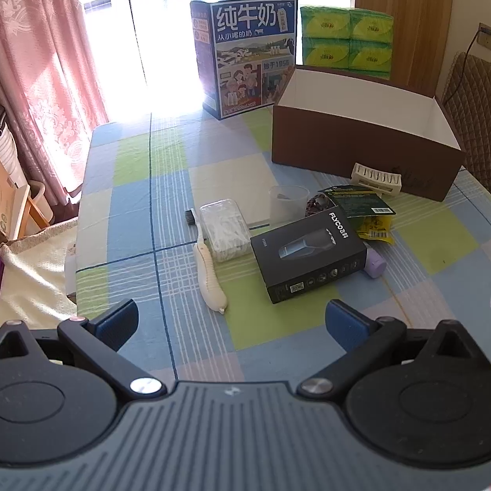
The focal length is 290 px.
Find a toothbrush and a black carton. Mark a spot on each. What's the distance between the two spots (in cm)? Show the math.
Toothbrush: at (214, 298), depth ≈ 35.0 cm
Black carton: at (300, 256), depth ≈ 33.7 cm
Offset in the image plane ≈ 11.4 cm
Depth offset = 35.0 − 33.7 = 1.3 cm
Distance = √(offset in the image plane² + depth offset²) = √(11.4² + 1.3²) = 11.5 cm
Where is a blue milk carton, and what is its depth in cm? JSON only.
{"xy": [245, 38], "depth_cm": 52.7}
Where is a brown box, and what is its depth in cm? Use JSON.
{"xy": [334, 119], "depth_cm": 42.1}
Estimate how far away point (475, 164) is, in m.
0.773
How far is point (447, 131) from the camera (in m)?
0.435
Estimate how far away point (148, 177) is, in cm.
53.2
